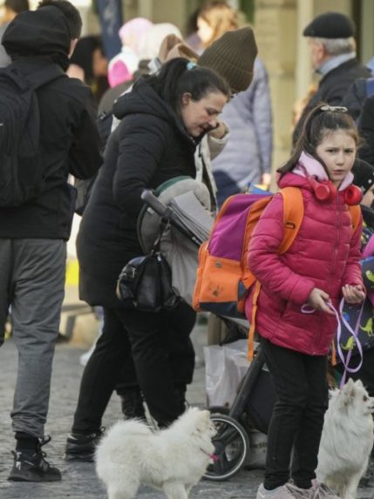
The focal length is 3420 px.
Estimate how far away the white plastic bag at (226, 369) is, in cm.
1537.2
